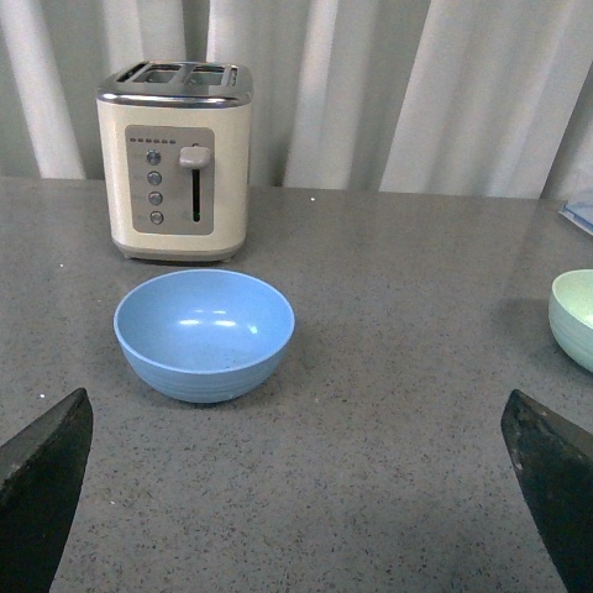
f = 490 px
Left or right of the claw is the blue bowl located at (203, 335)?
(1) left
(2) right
1
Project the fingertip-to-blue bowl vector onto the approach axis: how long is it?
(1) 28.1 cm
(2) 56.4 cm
1
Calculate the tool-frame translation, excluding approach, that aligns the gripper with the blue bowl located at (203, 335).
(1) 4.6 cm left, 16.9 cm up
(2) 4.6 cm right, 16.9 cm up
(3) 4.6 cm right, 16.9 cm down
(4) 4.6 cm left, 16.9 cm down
4
